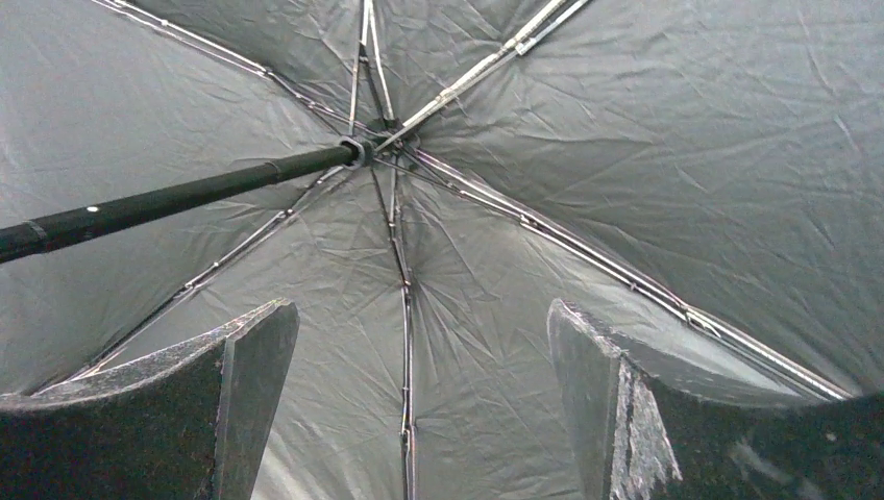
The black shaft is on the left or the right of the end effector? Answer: left
